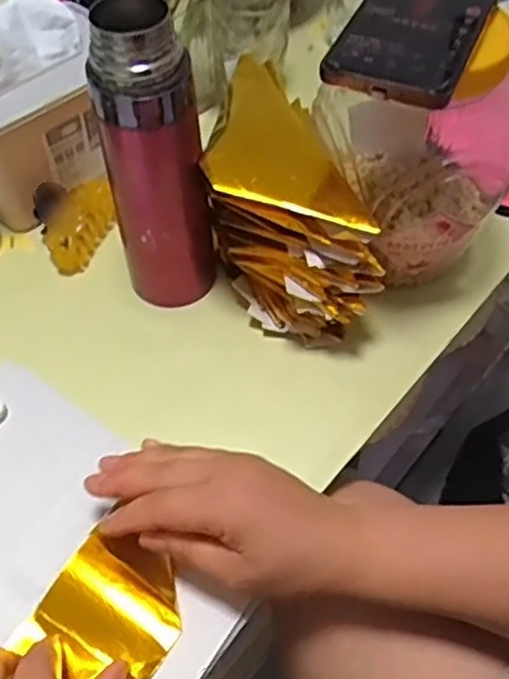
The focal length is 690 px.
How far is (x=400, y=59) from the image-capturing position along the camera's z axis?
15.31 inches

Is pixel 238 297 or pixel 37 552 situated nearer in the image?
pixel 37 552

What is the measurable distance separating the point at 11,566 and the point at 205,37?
49.4 centimetres

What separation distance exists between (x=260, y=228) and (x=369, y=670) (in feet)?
0.959

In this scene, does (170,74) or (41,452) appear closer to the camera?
(170,74)

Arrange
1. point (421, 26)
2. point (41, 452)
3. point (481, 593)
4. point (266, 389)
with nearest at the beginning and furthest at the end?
1. point (481, 593)
2. point (421, 26)
3. point (41, 452)
4. point (266, 389)

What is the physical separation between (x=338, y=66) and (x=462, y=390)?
1.974ft

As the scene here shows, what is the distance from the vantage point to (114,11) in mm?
396

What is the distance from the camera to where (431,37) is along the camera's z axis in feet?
1.304

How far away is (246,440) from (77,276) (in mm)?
195

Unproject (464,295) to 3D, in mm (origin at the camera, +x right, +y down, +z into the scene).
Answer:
(172, -36, 566)

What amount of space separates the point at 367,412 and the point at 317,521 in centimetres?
14.7

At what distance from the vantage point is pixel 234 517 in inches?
14.17

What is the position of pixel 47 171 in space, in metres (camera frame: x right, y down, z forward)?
(-0.169, -0.136, 0.572)

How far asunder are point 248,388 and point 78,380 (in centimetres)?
12.9

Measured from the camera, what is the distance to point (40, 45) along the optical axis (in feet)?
1.894

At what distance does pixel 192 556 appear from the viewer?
0.376 meters

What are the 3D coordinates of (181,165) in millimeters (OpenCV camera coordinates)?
(-48, -115, 462)

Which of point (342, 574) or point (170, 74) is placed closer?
point (342, 574)

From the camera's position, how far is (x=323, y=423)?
0.507 metres

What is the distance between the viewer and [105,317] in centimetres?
54.9

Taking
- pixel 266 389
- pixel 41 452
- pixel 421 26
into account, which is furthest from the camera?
pixel 266 389

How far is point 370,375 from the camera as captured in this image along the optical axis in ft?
1.678
